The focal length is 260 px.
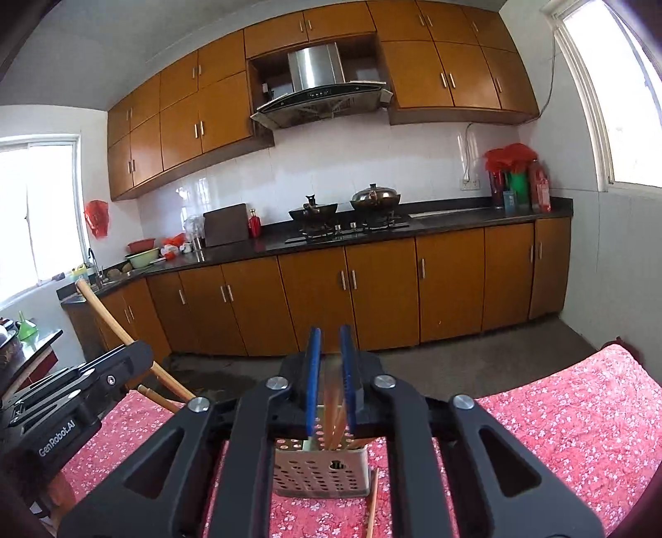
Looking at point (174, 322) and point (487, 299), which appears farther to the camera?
point (174, 322)

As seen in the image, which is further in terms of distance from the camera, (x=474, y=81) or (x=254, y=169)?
(x=254, y=169)

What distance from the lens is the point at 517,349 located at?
4.058 feet

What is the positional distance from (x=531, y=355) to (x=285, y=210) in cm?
203.1

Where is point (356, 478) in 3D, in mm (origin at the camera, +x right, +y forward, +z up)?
(31, 224, -245)

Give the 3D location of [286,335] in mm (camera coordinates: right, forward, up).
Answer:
(-282, 1590, -426)

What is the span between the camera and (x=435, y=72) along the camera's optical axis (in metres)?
1.19

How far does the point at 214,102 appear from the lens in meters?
1.40

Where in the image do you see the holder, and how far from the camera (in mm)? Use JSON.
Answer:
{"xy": [321, 472], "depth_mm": 219}

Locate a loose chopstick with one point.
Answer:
(372,505)

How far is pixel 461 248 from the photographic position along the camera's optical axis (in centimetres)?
129.8

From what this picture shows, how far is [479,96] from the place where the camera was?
1188 millimetres

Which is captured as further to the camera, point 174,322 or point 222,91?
point 174,322

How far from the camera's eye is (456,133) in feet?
5.31

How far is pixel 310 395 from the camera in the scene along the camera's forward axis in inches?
2.93

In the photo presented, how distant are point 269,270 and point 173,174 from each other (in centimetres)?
130.9

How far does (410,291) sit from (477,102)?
1.33 m

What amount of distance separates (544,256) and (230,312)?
2.10 m

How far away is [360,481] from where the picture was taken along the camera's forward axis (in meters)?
0.23
